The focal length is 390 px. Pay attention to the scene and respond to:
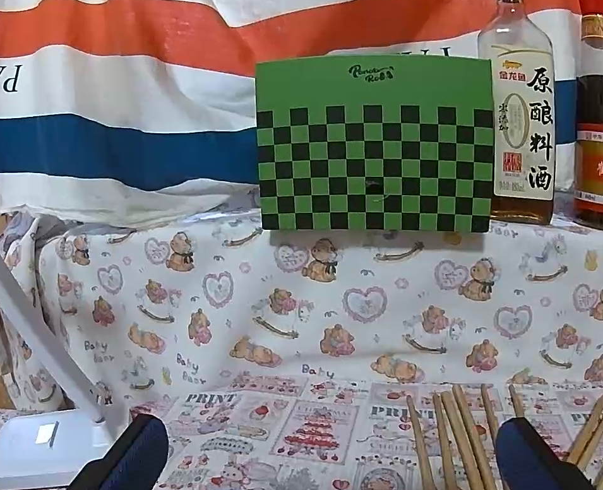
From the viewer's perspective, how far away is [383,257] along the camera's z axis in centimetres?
30.2

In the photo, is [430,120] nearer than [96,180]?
Yes

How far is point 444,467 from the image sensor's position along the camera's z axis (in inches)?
8.27

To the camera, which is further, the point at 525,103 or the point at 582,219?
the point at 582,219

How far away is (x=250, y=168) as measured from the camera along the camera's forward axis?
38.0 cm

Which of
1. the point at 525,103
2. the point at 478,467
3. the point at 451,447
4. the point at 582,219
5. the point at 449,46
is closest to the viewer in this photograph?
the point at 478,467

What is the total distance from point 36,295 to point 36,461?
0.224 meters

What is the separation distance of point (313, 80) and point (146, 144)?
17.7 centimetres

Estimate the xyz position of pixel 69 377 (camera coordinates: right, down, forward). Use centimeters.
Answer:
(-16.2, 8.3, 22.1)

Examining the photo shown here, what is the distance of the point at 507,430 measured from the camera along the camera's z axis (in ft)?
0.274

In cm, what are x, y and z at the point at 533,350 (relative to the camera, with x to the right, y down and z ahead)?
(20.7, 8.8, 29.3)

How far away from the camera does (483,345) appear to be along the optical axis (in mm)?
302

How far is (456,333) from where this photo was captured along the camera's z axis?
304 mm

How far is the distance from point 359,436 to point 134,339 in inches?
10.09

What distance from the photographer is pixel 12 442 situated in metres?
0.216

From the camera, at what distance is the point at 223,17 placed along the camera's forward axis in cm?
33.1

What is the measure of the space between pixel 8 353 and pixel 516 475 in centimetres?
58.0
